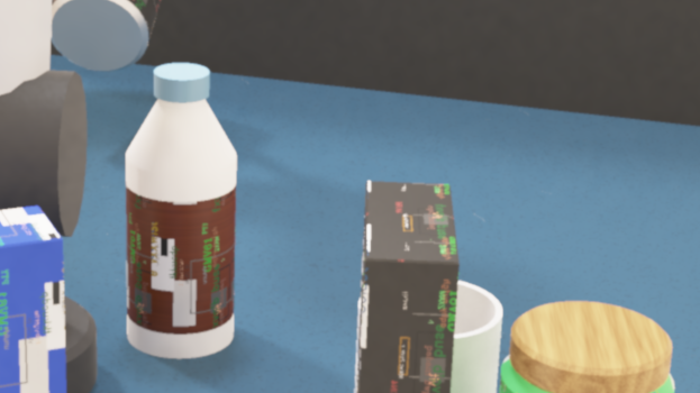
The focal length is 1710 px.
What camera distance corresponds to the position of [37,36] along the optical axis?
855 mm

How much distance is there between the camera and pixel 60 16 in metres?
1.226

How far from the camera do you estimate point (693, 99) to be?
4.474ft

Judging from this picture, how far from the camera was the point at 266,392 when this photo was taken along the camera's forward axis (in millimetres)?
929

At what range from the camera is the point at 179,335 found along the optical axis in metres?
0.956

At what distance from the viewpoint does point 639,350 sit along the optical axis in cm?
68.4

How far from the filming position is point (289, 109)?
1.368 meters

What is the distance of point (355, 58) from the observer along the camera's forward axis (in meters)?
1.416

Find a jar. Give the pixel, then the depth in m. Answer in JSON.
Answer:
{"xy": [584, 390], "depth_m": 0.670}

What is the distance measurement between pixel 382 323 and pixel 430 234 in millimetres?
43

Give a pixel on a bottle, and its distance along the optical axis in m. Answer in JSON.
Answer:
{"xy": [180, 222], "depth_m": 0.931}

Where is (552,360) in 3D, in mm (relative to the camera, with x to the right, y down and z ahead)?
(80, 65, 674)

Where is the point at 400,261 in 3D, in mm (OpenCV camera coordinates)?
(20, 25, 669)
